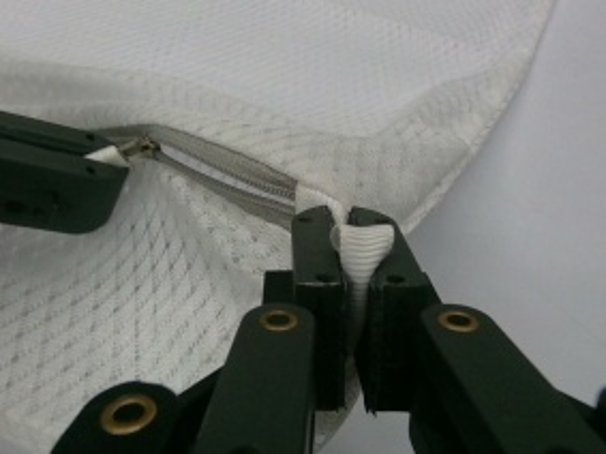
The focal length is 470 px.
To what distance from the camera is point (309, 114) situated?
0.225m

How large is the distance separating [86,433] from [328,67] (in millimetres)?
229

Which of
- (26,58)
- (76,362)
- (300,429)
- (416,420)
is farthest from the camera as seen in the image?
(26,58)

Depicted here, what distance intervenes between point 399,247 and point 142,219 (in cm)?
11.5

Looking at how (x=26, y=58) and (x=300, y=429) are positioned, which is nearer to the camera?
(x=300, y=429)

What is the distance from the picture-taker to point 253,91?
0.769 ft

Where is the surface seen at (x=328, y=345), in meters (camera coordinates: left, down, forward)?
(-0.004, 0.020, 0.079)

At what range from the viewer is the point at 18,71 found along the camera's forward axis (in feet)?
0.722

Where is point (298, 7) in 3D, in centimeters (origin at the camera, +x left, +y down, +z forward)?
(0.3, -13.6, 28.5)

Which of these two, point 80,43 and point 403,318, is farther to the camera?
point 80,43

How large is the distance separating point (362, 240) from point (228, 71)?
0.606 ft

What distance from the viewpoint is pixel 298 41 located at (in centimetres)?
26.3

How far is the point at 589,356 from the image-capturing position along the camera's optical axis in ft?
0.526

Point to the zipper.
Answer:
(221, 172)

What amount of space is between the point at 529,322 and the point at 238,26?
218 millimetres

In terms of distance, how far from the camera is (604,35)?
11.31 inches

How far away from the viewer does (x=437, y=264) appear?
0.179 metres

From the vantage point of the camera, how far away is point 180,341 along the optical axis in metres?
0.146
